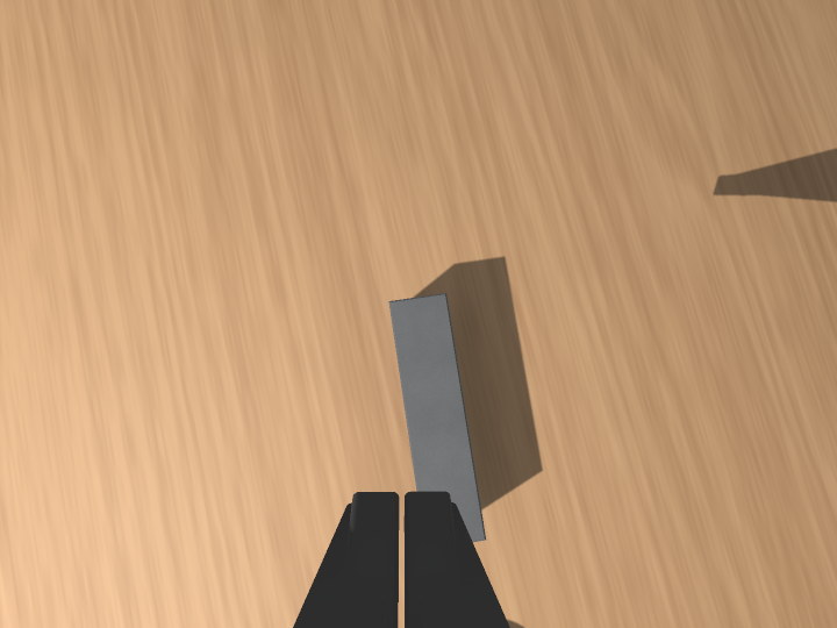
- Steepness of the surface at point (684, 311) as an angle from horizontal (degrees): 0
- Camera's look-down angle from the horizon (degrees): 82
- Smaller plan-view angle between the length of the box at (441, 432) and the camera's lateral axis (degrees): 81
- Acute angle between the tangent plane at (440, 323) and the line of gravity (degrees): 90
